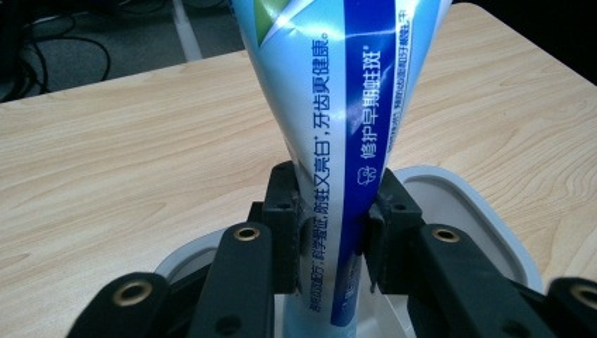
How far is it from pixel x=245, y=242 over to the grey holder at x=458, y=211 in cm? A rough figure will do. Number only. 12
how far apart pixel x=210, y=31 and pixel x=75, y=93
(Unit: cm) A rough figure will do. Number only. 129
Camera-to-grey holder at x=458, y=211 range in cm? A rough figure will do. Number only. 15
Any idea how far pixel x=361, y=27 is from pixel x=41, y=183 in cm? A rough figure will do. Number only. 30
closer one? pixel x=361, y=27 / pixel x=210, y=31 pixel x=361, y=27
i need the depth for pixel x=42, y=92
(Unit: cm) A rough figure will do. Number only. 115
